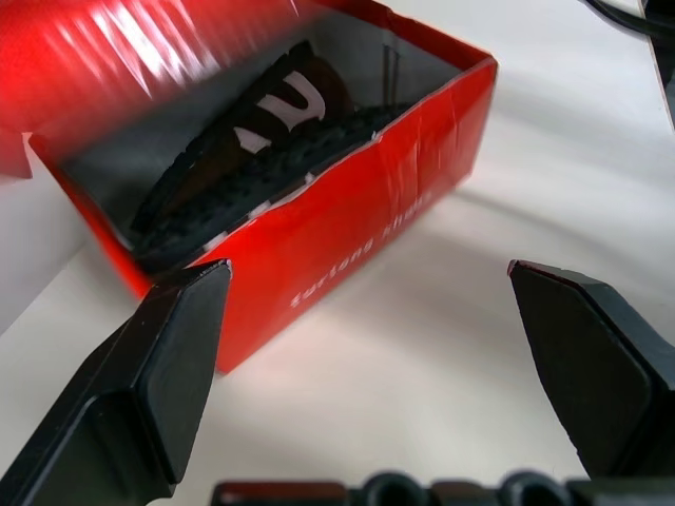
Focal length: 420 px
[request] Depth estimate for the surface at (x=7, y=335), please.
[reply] 0.20 m
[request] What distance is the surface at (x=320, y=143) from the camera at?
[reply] 0.22 m
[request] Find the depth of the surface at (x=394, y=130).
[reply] 0.18 m
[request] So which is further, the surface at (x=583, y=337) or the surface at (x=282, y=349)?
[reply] the surface at (x=282, y=349)
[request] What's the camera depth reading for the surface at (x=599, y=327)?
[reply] 0.07 m
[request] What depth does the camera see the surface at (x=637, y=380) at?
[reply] 0.06 m
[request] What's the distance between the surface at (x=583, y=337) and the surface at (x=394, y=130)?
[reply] 0.12 m
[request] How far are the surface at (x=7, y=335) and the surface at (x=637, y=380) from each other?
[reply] 0.25 m
